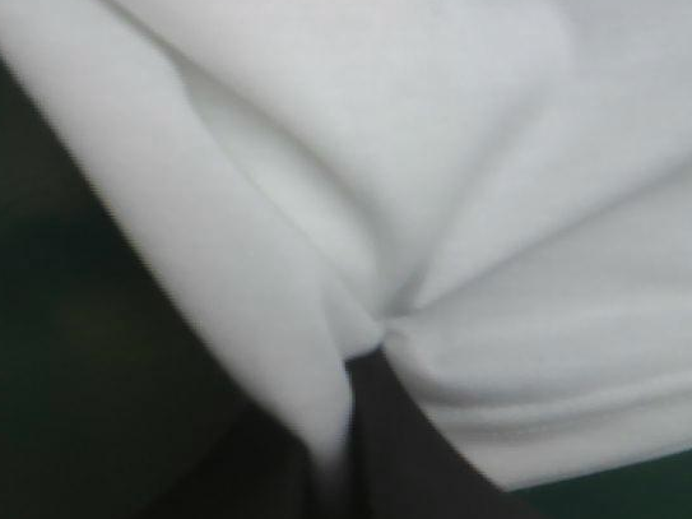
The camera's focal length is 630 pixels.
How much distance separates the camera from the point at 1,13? ~9.1 cm
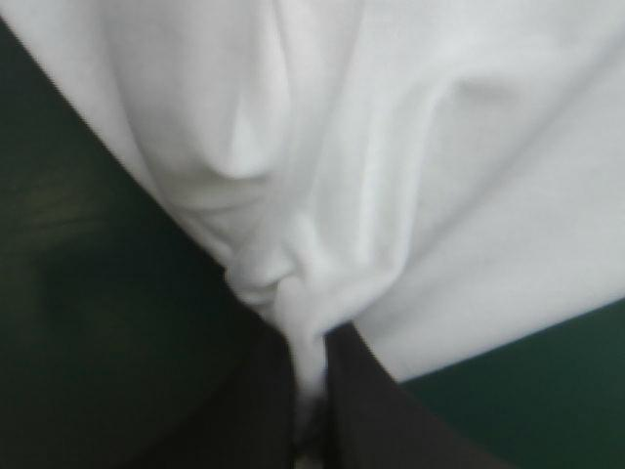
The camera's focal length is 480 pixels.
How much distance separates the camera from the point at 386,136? ~11.9 cm
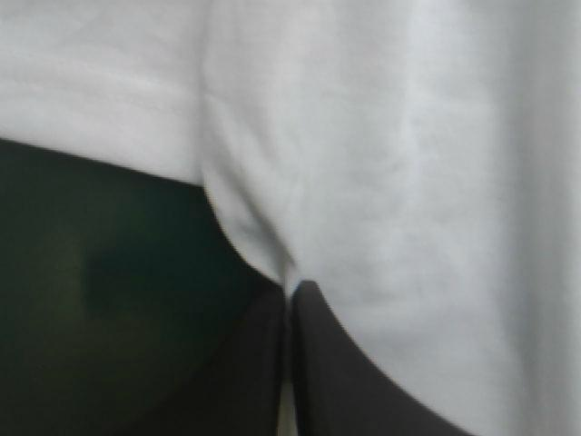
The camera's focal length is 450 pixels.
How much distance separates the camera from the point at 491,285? ~12.4 cm
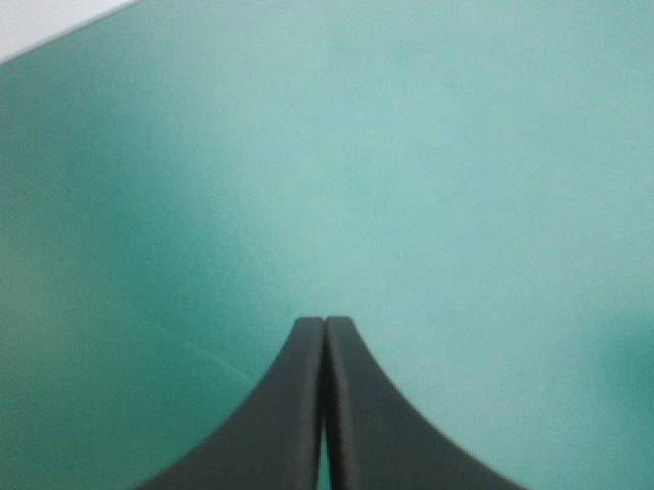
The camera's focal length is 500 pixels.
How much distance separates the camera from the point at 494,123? ~32.1 cm
